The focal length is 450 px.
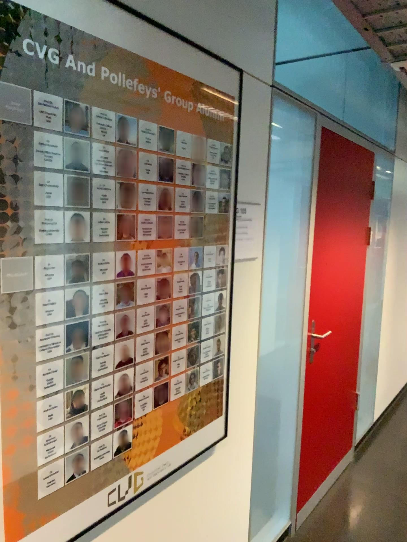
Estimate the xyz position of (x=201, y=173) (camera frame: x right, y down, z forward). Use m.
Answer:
(0.00, -0.28, 1.40)

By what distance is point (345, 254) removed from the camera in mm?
2705

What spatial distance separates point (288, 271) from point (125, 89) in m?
1.22

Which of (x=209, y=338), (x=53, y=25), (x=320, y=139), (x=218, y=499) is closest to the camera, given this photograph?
(x=53, y=25)

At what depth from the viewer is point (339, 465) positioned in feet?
9.84

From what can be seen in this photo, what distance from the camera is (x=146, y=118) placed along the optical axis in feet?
3.89

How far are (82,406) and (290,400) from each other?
1.50 meters

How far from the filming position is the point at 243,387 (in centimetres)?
180

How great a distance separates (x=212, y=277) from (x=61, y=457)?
706mm

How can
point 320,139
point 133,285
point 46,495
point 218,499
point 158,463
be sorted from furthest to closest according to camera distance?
point 320,139 > point 218,499 > point 158,463 > point 133,285 > point 46,495

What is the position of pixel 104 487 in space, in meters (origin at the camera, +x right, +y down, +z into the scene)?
(-0.26, 0.58, 1.18)

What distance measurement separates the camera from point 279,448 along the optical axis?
231 cm

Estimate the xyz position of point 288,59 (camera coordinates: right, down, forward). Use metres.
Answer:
(0.71, -1.72, 3.79)

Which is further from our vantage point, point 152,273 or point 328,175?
point 328,175

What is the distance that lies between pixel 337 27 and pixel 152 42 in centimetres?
258

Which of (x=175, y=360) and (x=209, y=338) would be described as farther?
(x=209, y=338)

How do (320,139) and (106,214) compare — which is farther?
(320,139)

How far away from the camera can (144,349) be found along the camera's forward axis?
1.26 m

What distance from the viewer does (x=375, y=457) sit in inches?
125

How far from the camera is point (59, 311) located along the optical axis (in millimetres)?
1017

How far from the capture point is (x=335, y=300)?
263 cm

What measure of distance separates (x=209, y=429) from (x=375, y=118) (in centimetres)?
281

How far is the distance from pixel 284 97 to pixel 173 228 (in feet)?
2.99
